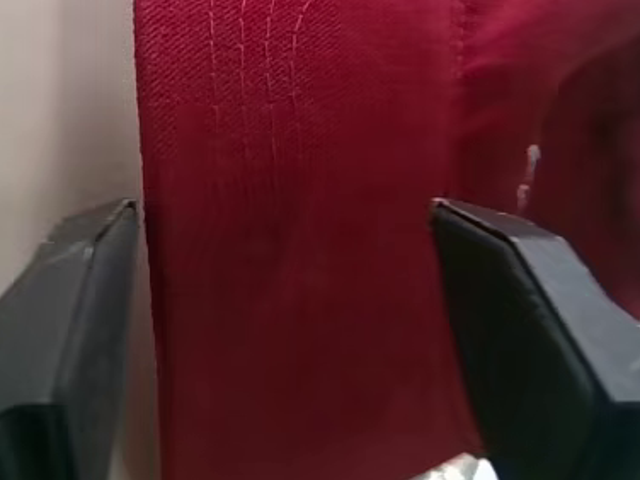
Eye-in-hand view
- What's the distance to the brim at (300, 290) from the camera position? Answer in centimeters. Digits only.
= 12
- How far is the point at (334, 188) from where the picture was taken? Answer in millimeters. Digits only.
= 121
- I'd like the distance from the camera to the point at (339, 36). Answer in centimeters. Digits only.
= 12
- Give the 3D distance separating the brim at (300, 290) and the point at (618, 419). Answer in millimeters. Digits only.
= 63
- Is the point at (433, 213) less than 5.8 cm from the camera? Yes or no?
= no
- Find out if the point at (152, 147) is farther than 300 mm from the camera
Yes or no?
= no
